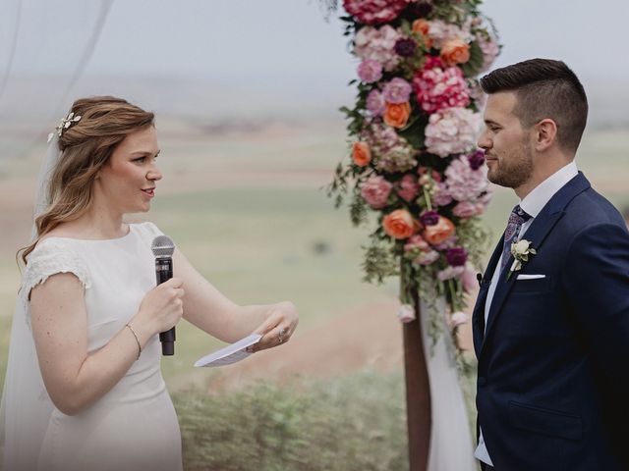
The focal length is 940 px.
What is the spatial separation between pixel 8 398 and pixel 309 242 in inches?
128

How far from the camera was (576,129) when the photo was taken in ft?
7.63

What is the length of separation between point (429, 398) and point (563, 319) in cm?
226

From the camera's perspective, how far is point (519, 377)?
2.26 m

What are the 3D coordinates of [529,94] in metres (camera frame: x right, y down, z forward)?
(0.53, -0.35, 2.32)

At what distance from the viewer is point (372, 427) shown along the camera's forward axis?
561 centimetres

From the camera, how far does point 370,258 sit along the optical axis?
4082 mm

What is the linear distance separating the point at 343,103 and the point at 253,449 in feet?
7.15

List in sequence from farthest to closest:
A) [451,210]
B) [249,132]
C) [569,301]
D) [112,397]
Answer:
[249,132] > [451,210] > [112,397] > [569,301]

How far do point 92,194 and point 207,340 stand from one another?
332 cm

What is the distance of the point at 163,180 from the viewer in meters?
5.89

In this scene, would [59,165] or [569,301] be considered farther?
[59,165]

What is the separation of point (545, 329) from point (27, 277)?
1329 millimetres

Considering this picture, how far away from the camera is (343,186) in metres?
4.22

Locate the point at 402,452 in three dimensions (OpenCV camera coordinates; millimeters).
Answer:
(519, 1285, 5535)

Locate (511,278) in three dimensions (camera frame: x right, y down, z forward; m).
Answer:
(0.48, 0.10, 2.30)

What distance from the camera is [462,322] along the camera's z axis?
13.3 feet

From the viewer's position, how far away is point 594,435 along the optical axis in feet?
7.29

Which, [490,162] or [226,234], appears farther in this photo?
[226,234]

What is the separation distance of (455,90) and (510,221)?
59.5 inches

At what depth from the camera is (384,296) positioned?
19.8ft

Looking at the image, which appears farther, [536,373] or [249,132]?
[249,132]

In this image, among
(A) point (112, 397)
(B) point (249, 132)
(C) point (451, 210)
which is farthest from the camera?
(B) point (249, 132)
